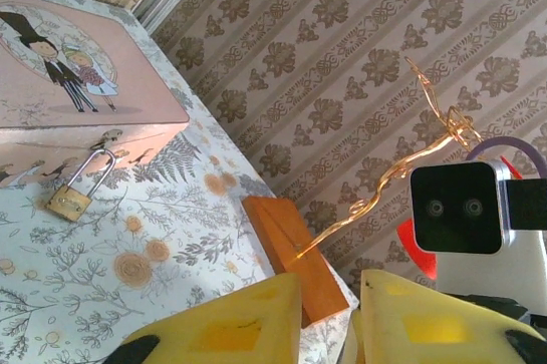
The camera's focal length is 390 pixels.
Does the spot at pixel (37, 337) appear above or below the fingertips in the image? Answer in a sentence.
The spot at pixel (37, 337) appears below the fingertips in the image.
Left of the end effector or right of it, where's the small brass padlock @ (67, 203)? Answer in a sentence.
To line up with the small brass padlock @ (67, 203), the gripper must shift left.
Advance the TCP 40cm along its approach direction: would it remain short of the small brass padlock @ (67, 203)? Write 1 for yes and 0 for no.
0
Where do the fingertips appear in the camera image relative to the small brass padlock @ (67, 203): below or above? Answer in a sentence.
The fingertips appear below the small brass padlock @ (67, 203) in the camera image.
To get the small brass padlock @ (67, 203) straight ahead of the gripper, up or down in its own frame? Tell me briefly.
Go down.
